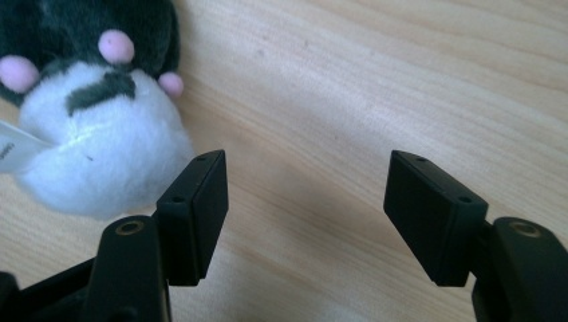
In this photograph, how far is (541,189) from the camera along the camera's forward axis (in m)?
0.141

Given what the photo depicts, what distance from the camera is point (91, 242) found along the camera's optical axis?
0.129 metres

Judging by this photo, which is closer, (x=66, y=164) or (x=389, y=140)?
(x=66, y=164)

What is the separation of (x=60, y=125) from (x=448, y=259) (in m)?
0.111

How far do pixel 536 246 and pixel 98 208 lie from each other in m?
0.117

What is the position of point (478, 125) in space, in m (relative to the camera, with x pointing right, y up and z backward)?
(0.096, 0.017, -0.143)

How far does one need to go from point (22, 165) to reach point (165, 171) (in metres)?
0.037

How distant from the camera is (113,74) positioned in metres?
0.091

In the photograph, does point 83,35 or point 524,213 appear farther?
point 524,213

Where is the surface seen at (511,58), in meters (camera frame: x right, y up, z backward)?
(0.116, 0.052, -0.147)

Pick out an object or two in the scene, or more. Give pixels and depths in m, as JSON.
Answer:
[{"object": "toy", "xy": [94, 134], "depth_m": 0.084}]

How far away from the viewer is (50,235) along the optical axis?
0.129 metres

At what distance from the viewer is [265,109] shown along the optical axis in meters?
0.138

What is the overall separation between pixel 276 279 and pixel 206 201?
70 millimetres

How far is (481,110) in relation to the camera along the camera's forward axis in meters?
0.143

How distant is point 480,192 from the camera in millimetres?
140

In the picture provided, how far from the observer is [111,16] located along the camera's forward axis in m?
0.096

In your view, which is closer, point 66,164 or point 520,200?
point 66,164
